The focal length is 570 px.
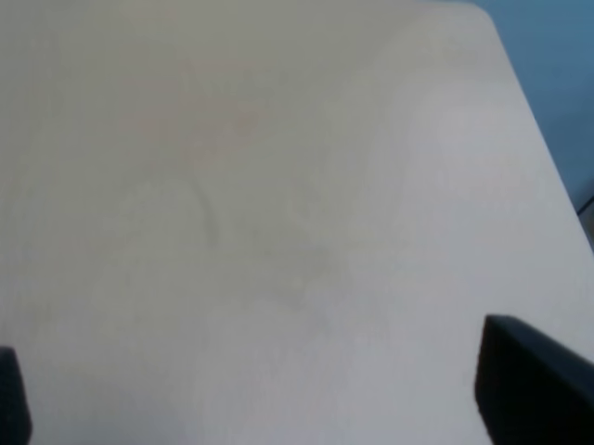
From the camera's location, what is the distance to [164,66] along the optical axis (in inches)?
21.62

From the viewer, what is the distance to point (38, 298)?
40.6 cm

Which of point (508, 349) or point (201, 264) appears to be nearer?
point (508, 349)

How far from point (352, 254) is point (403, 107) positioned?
181 millimetres

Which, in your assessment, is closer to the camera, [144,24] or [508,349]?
[508,349]

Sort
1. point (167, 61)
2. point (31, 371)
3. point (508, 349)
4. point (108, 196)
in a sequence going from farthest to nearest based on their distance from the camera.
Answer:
point (167, 61), point (108, 196), point (31, 371), point (508, 349)

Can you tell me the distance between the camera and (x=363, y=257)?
45.3cm

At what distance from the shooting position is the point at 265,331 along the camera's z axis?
40.9 cm

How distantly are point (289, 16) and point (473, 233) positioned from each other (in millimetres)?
311

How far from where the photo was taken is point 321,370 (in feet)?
1.303

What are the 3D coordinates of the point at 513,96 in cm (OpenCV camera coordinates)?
(21.3, -13.9, 57.9)

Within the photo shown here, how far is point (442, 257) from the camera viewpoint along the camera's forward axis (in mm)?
461

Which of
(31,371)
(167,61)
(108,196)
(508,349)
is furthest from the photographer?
(167,61)

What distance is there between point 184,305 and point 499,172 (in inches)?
11.98

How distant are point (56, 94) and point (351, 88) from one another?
0.894 ft

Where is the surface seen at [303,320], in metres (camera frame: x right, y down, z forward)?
(0.001, 0.063, 0.417)

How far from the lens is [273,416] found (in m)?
0.376

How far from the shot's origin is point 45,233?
17.13 inches

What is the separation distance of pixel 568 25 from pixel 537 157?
0.344 meters

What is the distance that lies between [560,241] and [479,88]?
18.6cm

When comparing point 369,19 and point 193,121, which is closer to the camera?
point 193,121

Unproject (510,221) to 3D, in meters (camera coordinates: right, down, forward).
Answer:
(0.177, -0.012, 0.489)

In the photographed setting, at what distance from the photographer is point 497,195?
0.504m
